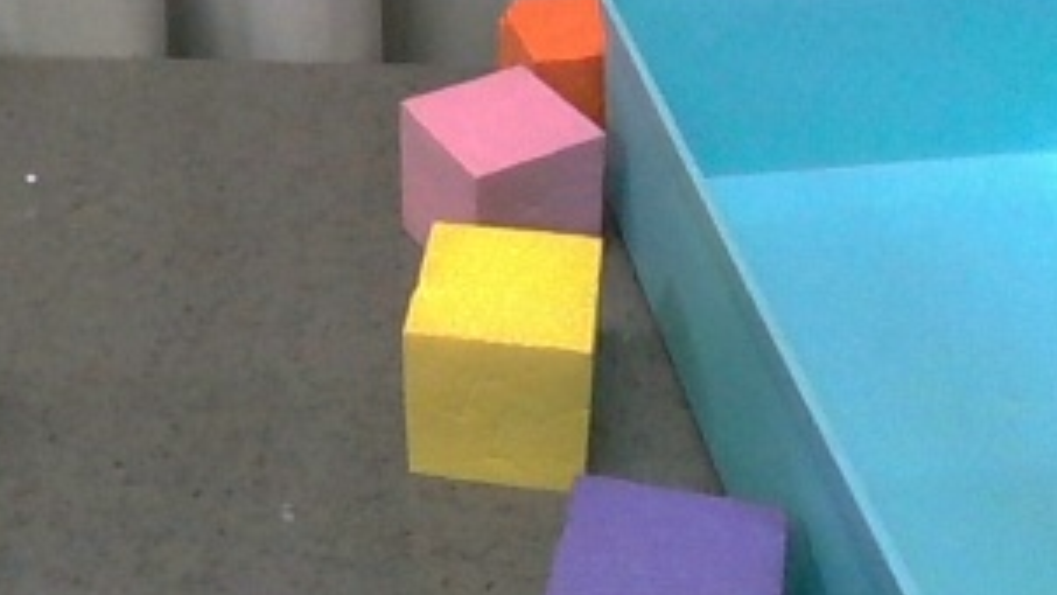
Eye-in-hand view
Question: Check whether the width of the yellow cube is under 35mm.
Answer: No

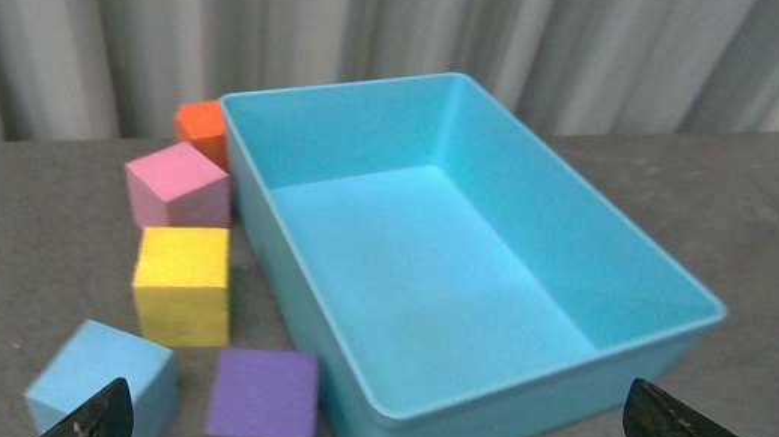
Question: Check whether the width of the turquoise bin is under 490mm.
Answer: Yes

